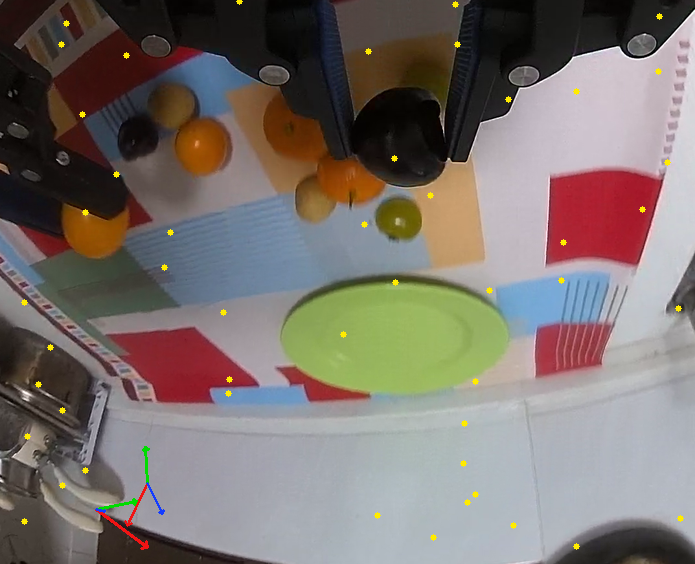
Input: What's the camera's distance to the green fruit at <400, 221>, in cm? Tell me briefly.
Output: Approximately 23.9 cm.
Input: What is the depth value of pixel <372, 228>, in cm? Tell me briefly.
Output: Roughly 27.5 cm from the viewpoint.
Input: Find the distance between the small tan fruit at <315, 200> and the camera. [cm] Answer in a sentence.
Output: That's 22.9 cm.
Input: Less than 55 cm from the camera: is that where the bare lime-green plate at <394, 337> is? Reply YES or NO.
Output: YES
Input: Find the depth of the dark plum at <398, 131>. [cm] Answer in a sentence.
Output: I'd estimate 10.1 cm.
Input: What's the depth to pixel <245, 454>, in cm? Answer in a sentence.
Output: Pixel <245, 454> sits about 51.7 cm away.
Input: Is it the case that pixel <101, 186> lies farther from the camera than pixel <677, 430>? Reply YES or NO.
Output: NO
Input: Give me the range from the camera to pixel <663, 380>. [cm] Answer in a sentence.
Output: The depth is 37.4 cm.
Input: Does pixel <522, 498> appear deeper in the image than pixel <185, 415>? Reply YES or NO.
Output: NO
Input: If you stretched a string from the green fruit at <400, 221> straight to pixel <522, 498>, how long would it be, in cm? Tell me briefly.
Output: Around 35.1 cm.
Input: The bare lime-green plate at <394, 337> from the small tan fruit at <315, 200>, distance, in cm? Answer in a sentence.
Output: I'd say 20.0 cm.
